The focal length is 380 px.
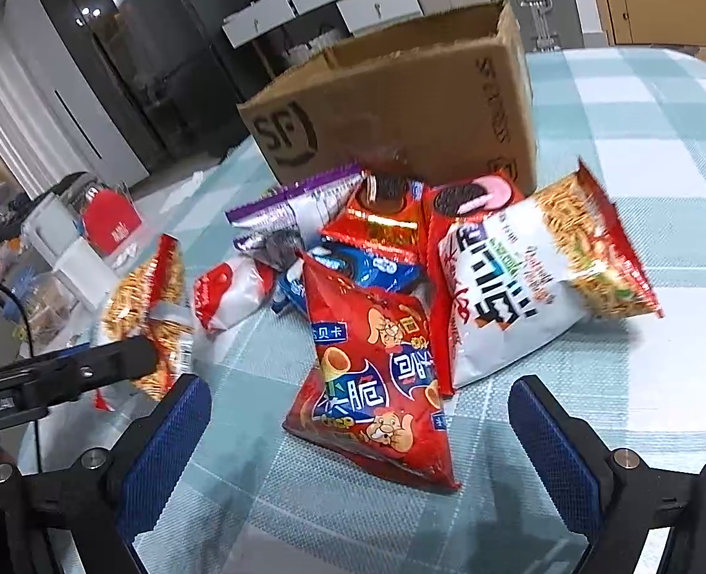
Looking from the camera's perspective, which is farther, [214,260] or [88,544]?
[214,260]

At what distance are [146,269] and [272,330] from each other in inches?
3.43

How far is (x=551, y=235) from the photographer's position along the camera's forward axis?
0.135m

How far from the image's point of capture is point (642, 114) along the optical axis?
8.82 inches

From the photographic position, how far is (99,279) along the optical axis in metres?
0.587

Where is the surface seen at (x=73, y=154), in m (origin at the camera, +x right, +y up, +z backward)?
(-2.573, 1.191, -2.615)

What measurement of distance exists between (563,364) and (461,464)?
0.193ft

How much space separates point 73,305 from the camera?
66.0 centimetres

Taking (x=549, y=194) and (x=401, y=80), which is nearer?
(x=549, y=194)

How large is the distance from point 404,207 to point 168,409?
0.562 feet

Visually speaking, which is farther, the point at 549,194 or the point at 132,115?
the point at 132,115

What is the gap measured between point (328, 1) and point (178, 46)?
96.0 centimetres

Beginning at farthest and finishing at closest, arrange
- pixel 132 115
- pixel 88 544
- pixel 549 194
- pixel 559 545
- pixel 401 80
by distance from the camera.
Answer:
pixel 132 115
pixel 401 80
pixel 549 194
pixel 559 545
pixel 88 544

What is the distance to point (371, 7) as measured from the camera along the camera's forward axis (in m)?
1.327

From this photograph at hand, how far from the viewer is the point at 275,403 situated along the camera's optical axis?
19.0 cm

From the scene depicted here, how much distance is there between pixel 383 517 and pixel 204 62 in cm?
226.4

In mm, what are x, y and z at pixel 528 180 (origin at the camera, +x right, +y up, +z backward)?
(105, 63, -204)

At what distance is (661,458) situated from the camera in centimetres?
9.3

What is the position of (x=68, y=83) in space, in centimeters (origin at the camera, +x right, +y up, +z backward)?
(-233.5, 163.2, -209.1)

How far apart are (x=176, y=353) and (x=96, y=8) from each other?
2844mm

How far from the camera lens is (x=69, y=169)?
103.29 inches

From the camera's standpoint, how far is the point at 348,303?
0.131 metres

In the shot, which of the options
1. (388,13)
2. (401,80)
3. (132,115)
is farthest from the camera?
(132,115)
